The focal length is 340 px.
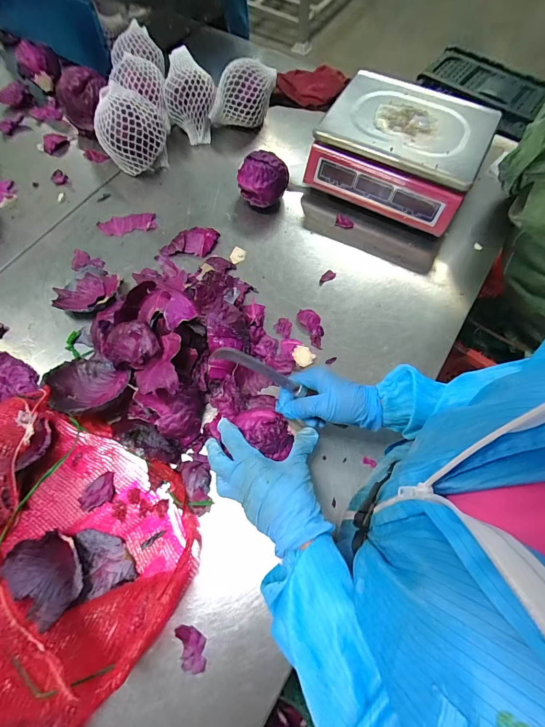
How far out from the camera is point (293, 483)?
363 mm

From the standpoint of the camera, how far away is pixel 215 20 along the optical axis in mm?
1025

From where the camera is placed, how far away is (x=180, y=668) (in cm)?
40.4

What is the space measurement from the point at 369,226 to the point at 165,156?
458 millimetres

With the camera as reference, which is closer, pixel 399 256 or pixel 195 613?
pixel 195 613

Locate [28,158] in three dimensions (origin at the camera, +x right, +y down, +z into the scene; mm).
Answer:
(-521, -437, 730)

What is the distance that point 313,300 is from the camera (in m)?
0.615

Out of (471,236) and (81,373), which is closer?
(81,373)

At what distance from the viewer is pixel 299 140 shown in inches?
31.55

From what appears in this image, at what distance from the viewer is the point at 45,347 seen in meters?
0.574

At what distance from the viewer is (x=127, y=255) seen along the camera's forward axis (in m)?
0.648

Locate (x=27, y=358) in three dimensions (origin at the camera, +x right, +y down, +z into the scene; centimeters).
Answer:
(-40.6, -0.8, 56.7)

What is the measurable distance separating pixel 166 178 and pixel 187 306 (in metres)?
0.395

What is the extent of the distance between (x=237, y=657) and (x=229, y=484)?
0.706 ft

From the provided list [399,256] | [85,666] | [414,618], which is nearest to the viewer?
[414,618]

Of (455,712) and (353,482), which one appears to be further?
(353,482)

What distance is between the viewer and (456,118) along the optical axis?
631 mm

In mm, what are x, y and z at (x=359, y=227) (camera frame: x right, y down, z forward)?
(179, -280, 707)

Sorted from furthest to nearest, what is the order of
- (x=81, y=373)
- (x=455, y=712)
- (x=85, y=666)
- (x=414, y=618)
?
(x=81, y=373), (x=85, y=666), (x=414, y=618), (x=455, y=712)

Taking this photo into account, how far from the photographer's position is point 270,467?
37.6cm

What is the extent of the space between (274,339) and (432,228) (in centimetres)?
36.8

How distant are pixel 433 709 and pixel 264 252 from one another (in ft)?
2.072

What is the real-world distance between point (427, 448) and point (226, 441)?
0.217 meters
